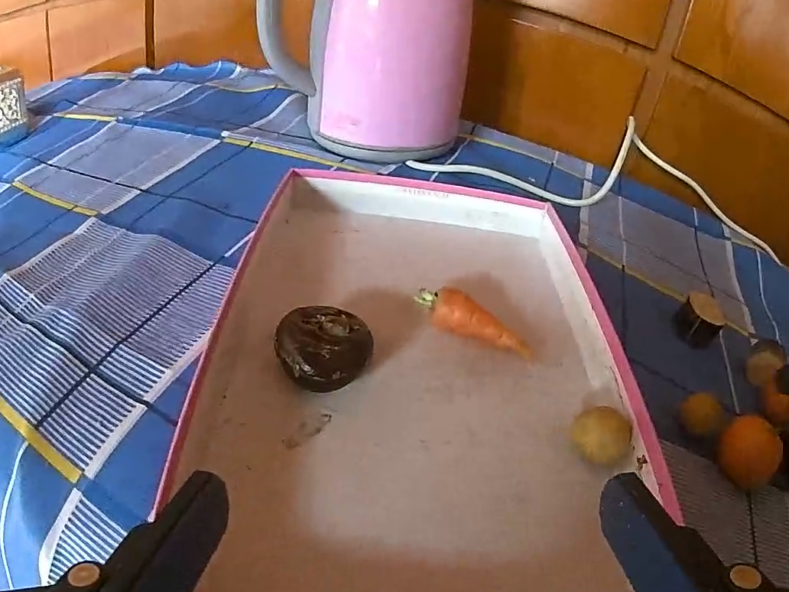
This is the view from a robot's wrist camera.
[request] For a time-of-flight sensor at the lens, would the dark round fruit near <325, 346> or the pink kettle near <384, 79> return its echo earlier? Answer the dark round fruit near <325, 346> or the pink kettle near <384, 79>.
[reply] The dark round fruit
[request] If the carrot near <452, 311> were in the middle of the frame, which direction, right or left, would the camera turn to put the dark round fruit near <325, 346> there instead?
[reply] Left
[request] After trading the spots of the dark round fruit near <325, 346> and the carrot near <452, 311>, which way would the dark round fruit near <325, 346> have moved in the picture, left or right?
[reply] Right
